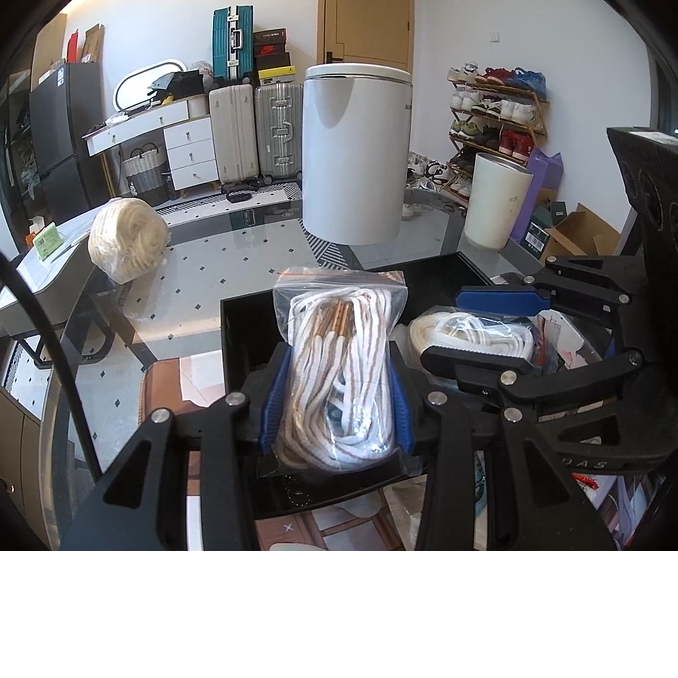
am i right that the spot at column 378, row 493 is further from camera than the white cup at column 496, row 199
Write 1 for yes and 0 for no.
0
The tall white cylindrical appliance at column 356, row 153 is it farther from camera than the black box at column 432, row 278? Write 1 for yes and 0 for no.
1
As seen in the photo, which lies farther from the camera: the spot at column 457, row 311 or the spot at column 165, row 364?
the spot at column 165, row 364
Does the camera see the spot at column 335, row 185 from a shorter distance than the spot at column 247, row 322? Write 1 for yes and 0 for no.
0
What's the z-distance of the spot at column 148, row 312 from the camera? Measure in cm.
22.5 cm
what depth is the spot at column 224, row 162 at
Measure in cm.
152.9 cm
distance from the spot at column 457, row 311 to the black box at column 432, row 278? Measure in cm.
3.9 cm
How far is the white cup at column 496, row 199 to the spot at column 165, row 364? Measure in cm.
39.8 cm
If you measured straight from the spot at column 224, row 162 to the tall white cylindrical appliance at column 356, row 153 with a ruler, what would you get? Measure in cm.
164.3 cm
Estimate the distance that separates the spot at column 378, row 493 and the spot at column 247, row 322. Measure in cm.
13.3 cm
